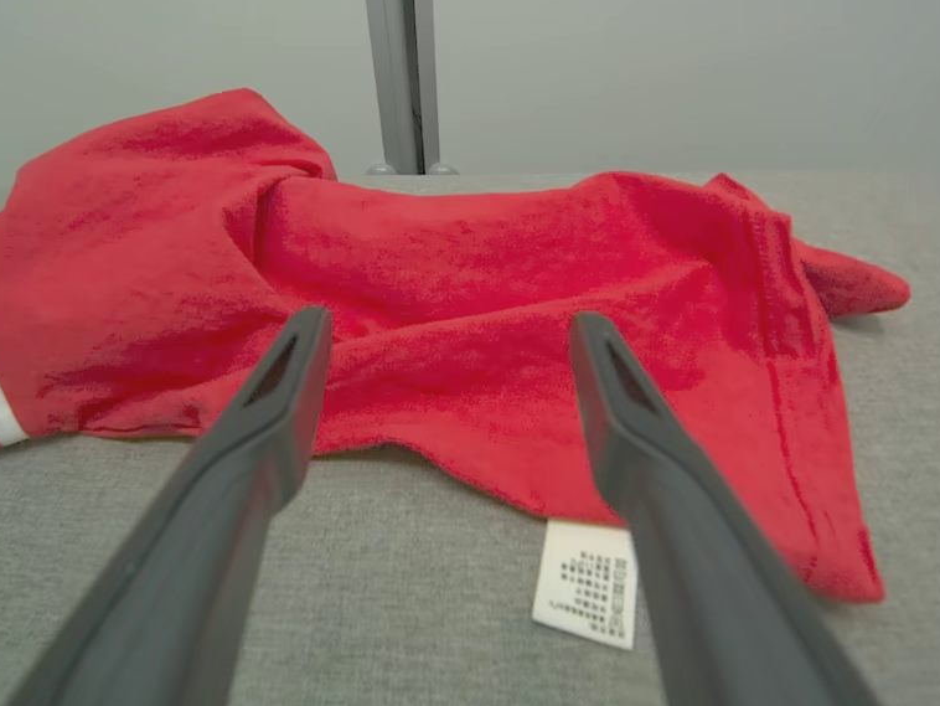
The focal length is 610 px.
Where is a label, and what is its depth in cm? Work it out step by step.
Pixel: (585, 583)
Opposite edges: (581, 637), (600, 526)
Size in the image = sqrt((600 - 581)^2 + (637 - 526)^2) = 113 px
Physical size: about 2.9 cm
Distance from the camera = focal length * physical size / size in the image = 610 * 2.9 / 113 = 15.7 cm
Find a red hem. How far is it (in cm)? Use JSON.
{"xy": [811, 410], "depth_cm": 19.7}
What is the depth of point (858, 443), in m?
0.193
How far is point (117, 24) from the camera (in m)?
0.615
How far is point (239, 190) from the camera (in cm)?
23.5
